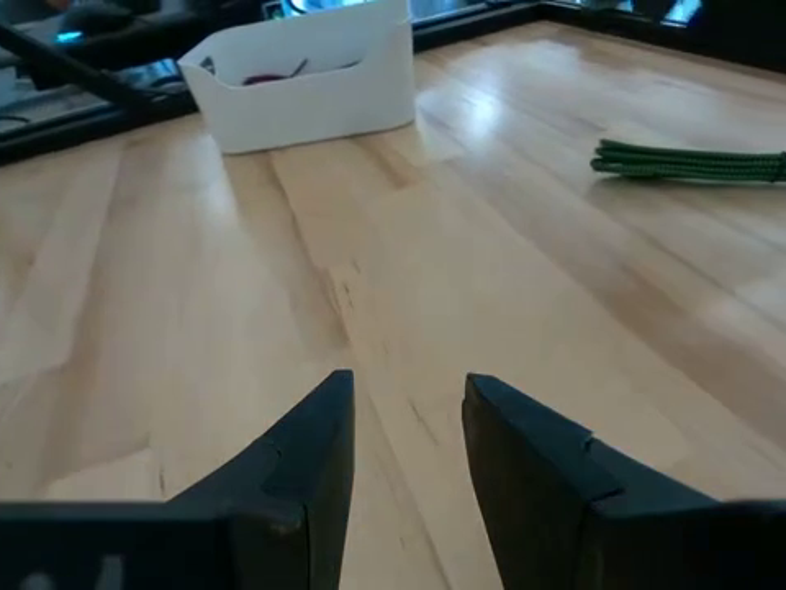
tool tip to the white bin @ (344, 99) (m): 0.367
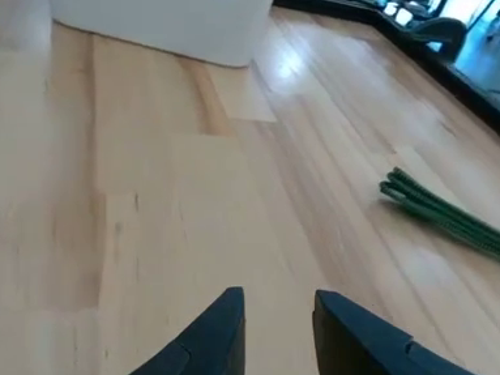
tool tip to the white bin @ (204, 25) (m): 0.300
